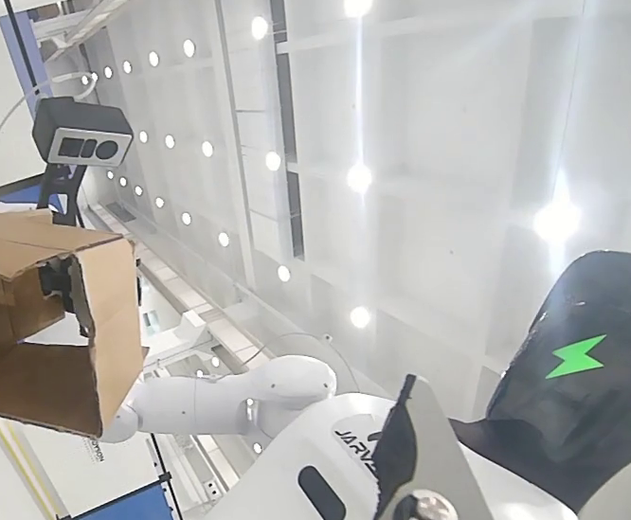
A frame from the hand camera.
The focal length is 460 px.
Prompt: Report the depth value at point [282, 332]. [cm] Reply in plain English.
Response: The distance from the camera to point [282, 332] is 655.3 centimeters.

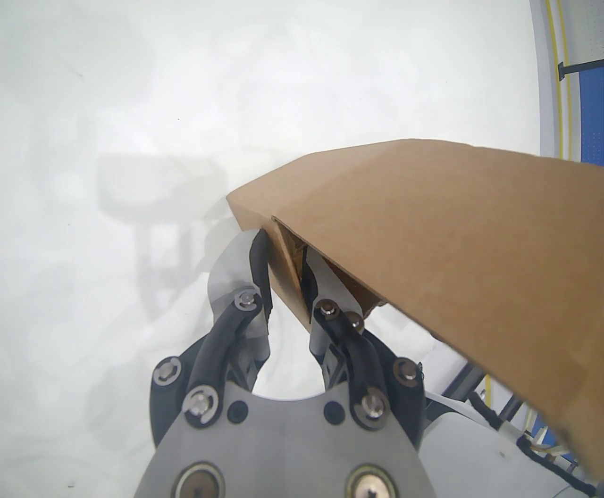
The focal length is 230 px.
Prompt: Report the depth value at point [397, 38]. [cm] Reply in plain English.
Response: The distance from the camera to point [397, 38] is 18.3 centimeters.

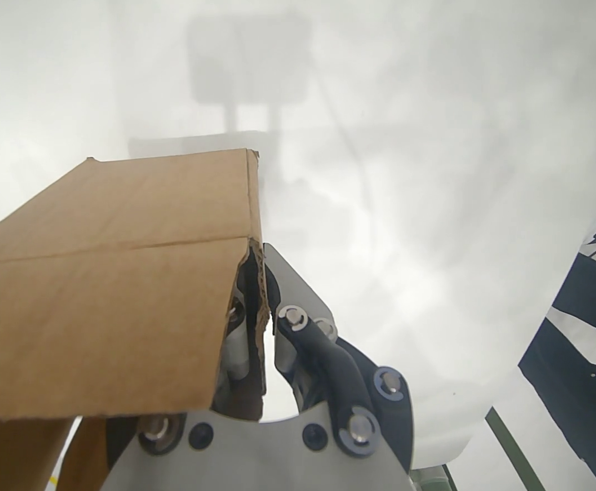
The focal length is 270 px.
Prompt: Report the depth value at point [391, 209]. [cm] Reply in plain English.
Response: The distance from the camera to point [391, 209] is 20.2 centimeters.

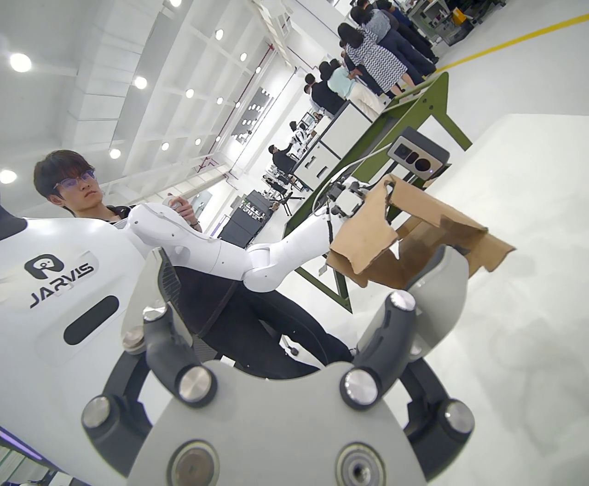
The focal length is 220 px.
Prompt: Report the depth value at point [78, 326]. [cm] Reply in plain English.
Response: The distance from the camera to point [78, 326] is 23.5 centimeters.

